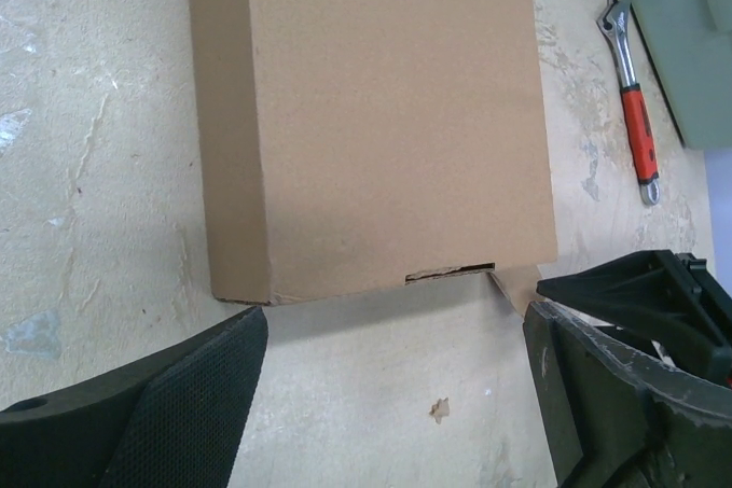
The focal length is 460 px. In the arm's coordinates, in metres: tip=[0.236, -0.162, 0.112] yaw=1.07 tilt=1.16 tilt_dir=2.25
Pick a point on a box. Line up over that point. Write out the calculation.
Box: pixel (377, 170)
Going straight down, the gripper lands at: (269, 309)
Offset right in the picture: about 0.017 m
Offset up in the picture: about 0.060 m
Picture right, in the arm's axes = (cos(yaw), sin(yaw)) = (cos(1.07), sin(1.07)) = (0.480, 0.877)
Picture up, in the arm's axes = (-sin(yaw), cos(yaw)) = (-0.877, 0.480)
Move = offset right * picture right + offset up * picture up = 0.017 * (0.480, 0.877) + 0.060 * (-0.877, 0.480) = (-0.044, 0.044) m
New position = tip + move = (0.236, -0.162) + (-0.044, 0.044) = (0.192, -0.118) m
Distance to move = sqrt((-0.044)^2 + 0.044^2) = 0.062 m
Lined up before moving (within 0.02 m)? 0.062 >= 0.02, so no
